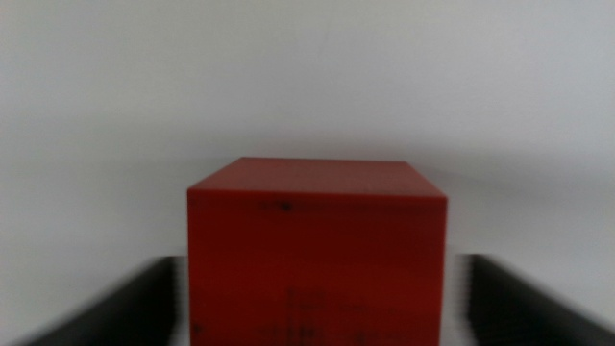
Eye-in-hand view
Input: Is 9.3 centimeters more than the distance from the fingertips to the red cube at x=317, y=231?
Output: yes
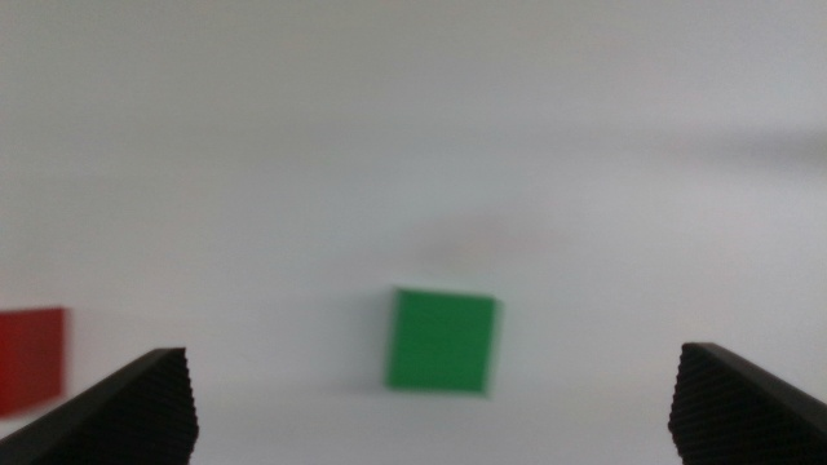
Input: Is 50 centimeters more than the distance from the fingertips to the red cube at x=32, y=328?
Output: yes
